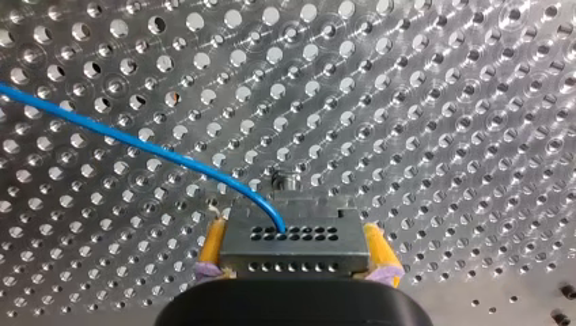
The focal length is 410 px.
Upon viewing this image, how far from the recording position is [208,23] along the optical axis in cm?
21.6

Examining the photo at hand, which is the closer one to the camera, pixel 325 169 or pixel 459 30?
pixel 459 30

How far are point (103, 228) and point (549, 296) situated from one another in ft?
1.086

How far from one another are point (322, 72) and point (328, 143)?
43 millimetres

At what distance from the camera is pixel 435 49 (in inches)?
8.91

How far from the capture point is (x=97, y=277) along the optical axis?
0.949 feet

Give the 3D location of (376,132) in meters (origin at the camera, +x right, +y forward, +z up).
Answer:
(0.053, 0.248, 0.025)

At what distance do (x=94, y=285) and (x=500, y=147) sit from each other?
11.37 inches

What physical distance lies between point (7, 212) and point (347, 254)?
9.54 inches

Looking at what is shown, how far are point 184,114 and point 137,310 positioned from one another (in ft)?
0.524

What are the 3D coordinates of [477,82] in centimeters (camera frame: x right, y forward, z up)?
(10.8, 23.6, 5.3)

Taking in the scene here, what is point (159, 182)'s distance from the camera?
0.257 meters

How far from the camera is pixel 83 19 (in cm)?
21.2

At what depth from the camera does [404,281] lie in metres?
0.302

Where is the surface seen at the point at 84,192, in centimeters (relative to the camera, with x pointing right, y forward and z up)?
(-12.9, 25.8, -1.1)

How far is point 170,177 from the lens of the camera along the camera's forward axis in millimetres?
256

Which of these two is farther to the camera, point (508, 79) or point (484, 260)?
point (484, 260)

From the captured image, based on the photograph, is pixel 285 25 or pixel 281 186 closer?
pixel 285 25

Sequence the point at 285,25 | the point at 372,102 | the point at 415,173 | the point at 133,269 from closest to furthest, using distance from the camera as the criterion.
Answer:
the point at 285,25 → the point at 372,102 → the point at 415,173 → the point at 133,269

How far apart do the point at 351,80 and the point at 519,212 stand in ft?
0.500

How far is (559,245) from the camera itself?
29.4cm

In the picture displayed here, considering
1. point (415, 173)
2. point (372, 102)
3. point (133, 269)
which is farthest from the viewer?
point (133, 269)

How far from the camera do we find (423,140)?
0.824 ft
